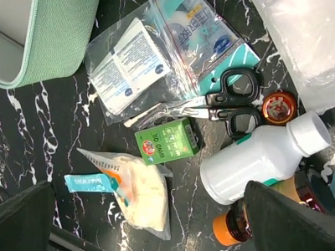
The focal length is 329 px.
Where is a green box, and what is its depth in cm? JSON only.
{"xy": [168, 141], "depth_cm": 31.4}
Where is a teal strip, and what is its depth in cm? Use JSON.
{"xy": [90, 183], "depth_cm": 40.8}
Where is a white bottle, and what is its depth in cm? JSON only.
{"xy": [261, 162], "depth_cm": 25.0}
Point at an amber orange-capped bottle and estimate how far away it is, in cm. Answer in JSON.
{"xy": [239, 223], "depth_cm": 28.4}
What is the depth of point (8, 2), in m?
0.370
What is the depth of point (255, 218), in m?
0.134
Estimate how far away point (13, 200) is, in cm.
11.5
